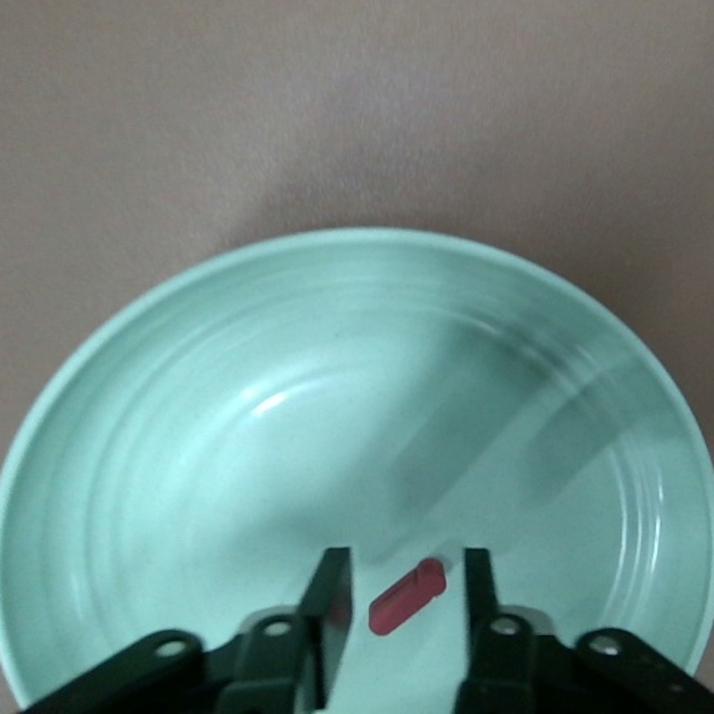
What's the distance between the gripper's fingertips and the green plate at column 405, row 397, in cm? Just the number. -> 5.3
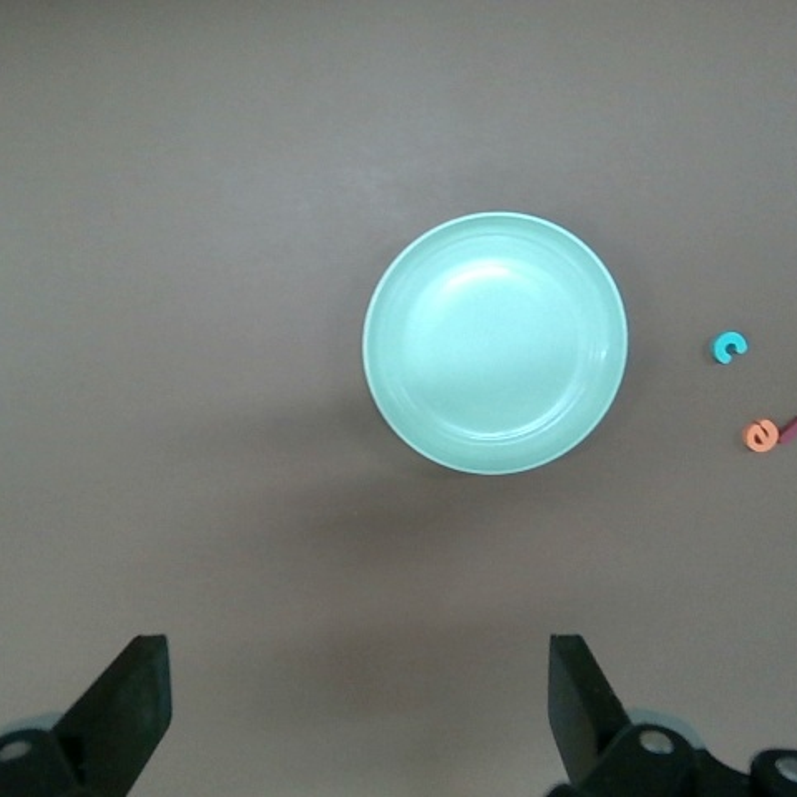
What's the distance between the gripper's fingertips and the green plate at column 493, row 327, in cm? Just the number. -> 36.0
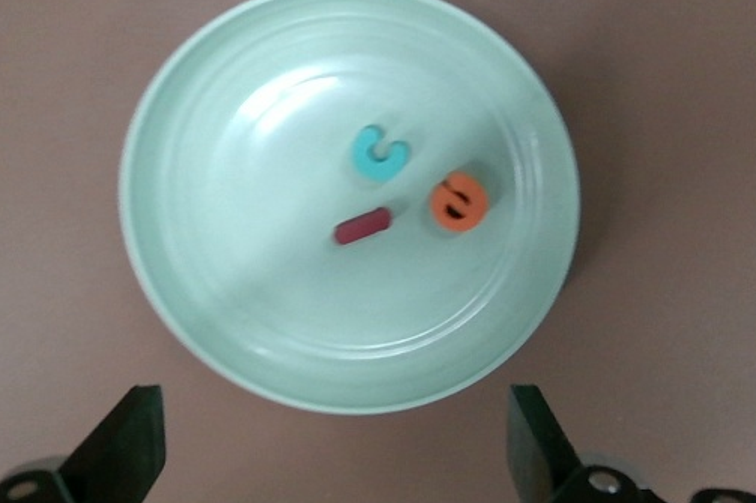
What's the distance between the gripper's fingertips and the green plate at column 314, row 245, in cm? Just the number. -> 11.3
